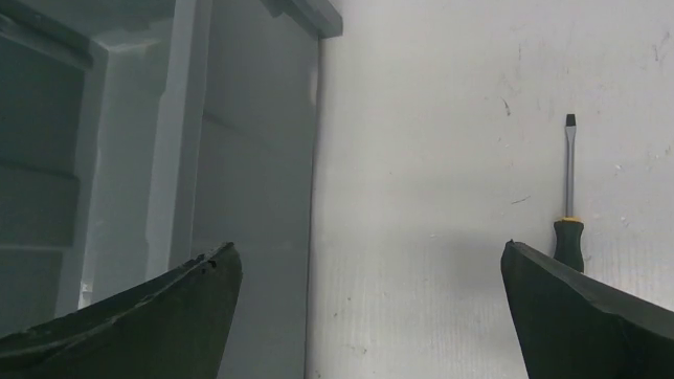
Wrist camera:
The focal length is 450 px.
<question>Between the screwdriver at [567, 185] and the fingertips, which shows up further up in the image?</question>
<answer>The screwdriver at [567, 185]</answer>
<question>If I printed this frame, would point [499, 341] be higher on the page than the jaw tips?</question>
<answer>No</answer>
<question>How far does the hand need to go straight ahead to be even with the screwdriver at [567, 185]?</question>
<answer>11.3 cm</answer>
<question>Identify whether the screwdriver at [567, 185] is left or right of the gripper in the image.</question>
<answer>Right</answer>
